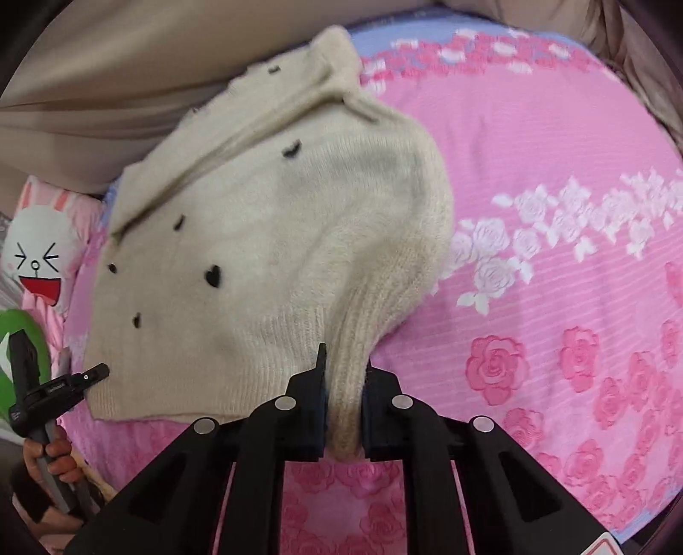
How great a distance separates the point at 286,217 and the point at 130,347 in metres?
0.256

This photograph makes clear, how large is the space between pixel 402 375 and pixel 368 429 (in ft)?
0.222

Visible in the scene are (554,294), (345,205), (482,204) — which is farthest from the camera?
(345,205)

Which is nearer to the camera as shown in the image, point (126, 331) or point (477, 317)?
point (477, 317)

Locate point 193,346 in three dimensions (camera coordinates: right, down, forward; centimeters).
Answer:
(-12.9, 5.2, 19.7)

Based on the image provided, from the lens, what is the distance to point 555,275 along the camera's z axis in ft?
0.383

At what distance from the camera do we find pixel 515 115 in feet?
0.511

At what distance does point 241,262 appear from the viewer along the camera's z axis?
0.199 m

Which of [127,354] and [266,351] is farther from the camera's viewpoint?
[127,354]

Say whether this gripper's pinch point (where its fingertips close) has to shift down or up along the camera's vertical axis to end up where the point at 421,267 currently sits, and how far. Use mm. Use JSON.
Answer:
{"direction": "up", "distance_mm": 45}

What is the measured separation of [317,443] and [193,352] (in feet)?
0.578

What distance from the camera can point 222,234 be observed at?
0.712 feet

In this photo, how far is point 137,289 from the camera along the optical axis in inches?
10.37

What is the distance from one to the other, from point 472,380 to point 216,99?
546mm

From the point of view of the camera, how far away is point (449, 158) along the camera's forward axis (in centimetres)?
16.5

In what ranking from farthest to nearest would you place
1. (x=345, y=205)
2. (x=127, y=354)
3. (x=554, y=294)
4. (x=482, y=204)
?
(x=127, y=354)
(x=345, y=205)
(x=482, y=204)
(x=554, y=294)

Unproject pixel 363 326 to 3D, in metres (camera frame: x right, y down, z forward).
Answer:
(0.008, 0.017, 0.109)

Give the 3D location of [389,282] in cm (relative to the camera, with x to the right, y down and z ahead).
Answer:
(2.1, -0.1, 11.7)

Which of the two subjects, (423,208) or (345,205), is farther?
(345,205)

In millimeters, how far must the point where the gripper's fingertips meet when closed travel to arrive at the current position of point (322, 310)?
32

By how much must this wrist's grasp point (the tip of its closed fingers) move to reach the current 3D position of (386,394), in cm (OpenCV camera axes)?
(1.4, 0.2, -4.2)

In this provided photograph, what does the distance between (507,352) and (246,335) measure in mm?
164

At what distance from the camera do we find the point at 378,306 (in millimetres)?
113

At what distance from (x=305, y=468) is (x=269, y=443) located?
10.8 cm

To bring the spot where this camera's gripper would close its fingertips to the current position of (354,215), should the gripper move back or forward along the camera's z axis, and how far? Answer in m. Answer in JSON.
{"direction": "forward", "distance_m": 0.036}

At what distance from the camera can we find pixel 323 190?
18.8 cm

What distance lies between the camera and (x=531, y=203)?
0.133 metres
